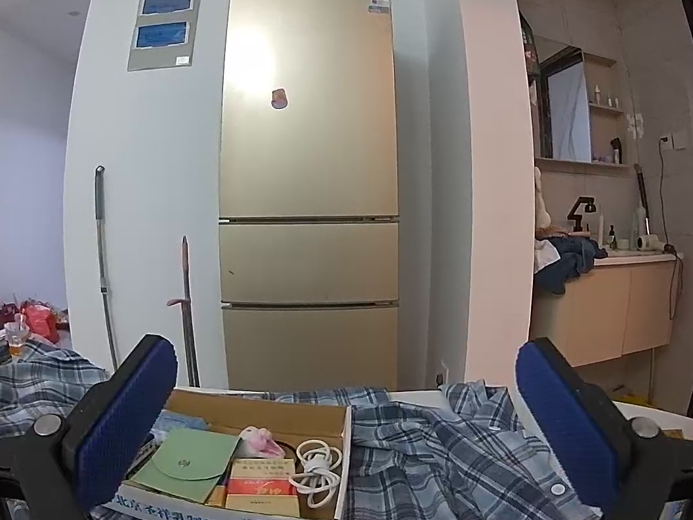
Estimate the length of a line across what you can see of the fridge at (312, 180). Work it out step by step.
Real span ≈ 51.7 cm
Edges: (220, 180), (397, 180)
Span in the image = 397 - 220 = 177 px
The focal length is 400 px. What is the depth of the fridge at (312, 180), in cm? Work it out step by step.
Distance from the camera = focal length · real span / span in the image = 400 · 51.7 / 177 = 116.8 cm
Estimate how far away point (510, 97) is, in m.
1.264
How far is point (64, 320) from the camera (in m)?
2.793
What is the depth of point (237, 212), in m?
1.140
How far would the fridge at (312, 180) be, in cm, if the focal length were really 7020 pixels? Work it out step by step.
Distance from the camera = focal length · real span / span in the image = 7020 · 51.7 / 177 = 2050.5 cm
